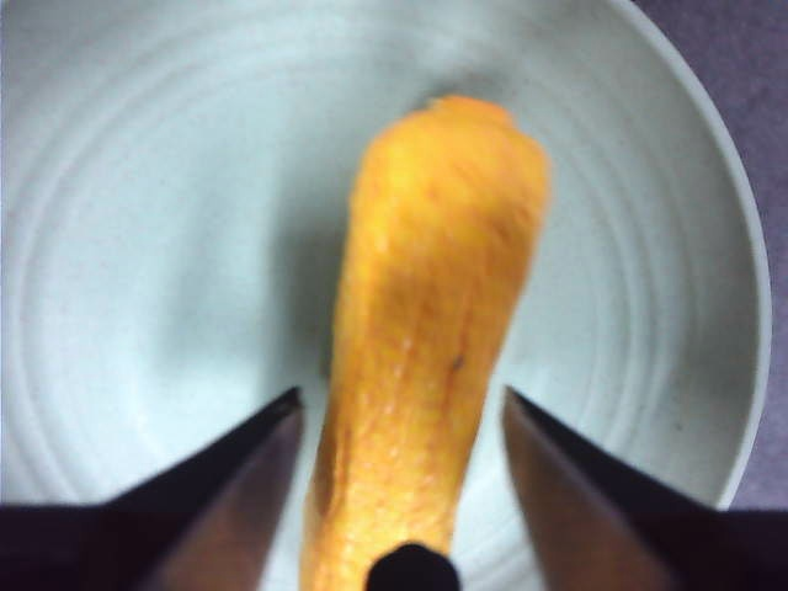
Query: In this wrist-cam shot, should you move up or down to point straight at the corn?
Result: Up from the camera's view.
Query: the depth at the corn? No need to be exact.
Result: Close to 110 millimeters.
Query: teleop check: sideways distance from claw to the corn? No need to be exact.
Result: 6 millimeters right, more or less.
